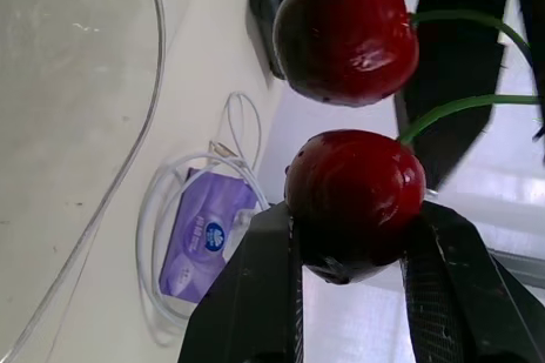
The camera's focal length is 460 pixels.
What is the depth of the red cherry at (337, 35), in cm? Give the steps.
True size ≈ 2.7 cm
Edge pixels: (277, 54), (407, 15)
Size in pixels = √((407 − 277)² + (54 − 15)²) = 136 px
Depth = focal length × true size / size in pixels = 460 × 2.7 / 136 = 9.1 cm
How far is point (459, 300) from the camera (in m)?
0.063
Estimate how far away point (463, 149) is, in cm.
11.3
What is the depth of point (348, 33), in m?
0.085
